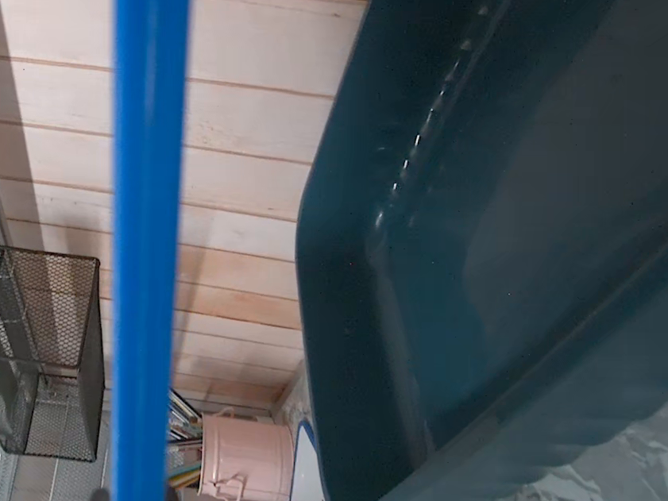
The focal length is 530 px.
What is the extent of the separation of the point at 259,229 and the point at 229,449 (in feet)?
0.98

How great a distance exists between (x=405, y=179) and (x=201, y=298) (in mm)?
303

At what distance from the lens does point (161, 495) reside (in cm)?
6.3

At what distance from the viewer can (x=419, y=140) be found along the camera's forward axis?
433 millimetres

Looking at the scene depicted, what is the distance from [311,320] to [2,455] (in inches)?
20.70

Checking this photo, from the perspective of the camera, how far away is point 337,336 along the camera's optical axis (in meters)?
0.44

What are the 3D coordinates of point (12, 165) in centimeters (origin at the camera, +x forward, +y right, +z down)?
(44.1, -29.9, -7.5)

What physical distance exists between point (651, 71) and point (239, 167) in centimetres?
29.3

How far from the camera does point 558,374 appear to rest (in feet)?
0.67

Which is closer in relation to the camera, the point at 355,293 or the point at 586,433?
the point at 586,433

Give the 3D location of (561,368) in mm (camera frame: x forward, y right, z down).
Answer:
(203, 64, 33)

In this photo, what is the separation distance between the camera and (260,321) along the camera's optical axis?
687 mm

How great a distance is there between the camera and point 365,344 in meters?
0.44

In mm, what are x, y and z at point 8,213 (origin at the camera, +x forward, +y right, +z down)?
(491, -336, -34)

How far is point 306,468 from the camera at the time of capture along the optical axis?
0.67 metres

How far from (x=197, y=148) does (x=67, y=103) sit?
120 millimetres

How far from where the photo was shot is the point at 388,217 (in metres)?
0.47

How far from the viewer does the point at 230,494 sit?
2.295ft
